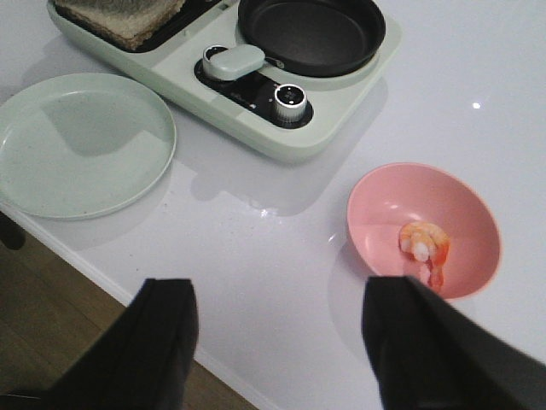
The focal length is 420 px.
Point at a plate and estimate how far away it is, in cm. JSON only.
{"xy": [88, 140], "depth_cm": 43.7}
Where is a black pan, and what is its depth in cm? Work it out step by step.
Position in the image: (313, 38)
Edge pixels: (245, 38), (383, 38)
Size in pixels = 383 - 245 = 138 px
Real size ≈ 15.0 cm
Distance from the camera = focal length × real size / size in pixels = 420 × 15.0 / 138 = 45.7 cm
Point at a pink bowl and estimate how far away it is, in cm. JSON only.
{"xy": [398, 194], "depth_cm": 40.8}
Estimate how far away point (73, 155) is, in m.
0.43
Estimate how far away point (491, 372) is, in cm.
7.3
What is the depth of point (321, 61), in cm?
46.3
